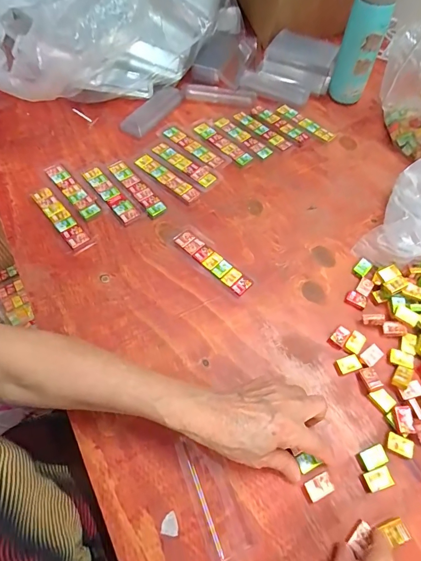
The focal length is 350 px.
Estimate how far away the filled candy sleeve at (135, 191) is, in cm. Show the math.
Edge pixels: (113, 163), (160, 215)
True size ≈ 10.3 cm
Apparent size = √((160 - 113)² + (215 - 163)²) = 70 px
Depth = focal length · true size / apparent size = 350 · 10.3 / 70 = 51.5 cm
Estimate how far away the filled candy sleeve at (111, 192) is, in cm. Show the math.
Edge pixels: (89, 169), (134, 220)
True size ≈ 9.9 cm
Apparent size = √((134 - 89)² + (220 - 169)²) = 68 px
Depth = focal length · true size / apparent size = 350 · 9.9 / 68 = 51.0 cm
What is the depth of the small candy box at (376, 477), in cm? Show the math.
Edge pixels: (363, 485), (391, 475)
True size ≈ 2.9 cm
Apparent size = √((391 - 363)² + (485 - 475)²) = 30 px
Depth = focal length · true size / apparent size = 350 · 2.9 / 30 = 33.8 cm
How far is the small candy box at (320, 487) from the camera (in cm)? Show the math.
Edge pixels: (306, 494), (331, 481)
True size ≈ 2.7 cm
Apparent size = √((331 - 306)² + (494 - 481)²) = 28 px
Depth = focal length · true size / apparent size = 350 · 2.7 / 28 = 33.8 cm
